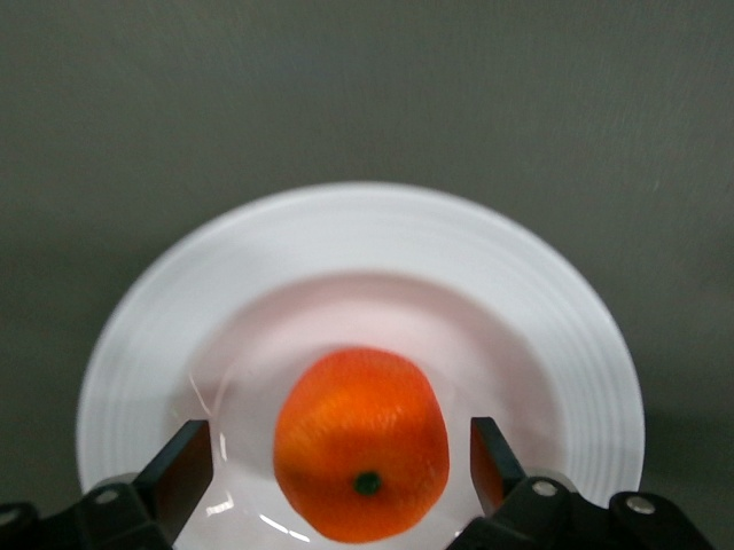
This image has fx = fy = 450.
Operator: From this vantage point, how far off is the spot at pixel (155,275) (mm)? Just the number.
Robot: 156
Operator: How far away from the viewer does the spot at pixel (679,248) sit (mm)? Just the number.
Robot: 193
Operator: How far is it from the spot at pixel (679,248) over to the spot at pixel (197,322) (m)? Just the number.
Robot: 0.204
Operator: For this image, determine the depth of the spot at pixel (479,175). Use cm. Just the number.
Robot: 18.6
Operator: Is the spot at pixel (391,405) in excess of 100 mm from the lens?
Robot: yes
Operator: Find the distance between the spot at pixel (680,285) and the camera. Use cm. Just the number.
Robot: 19.7
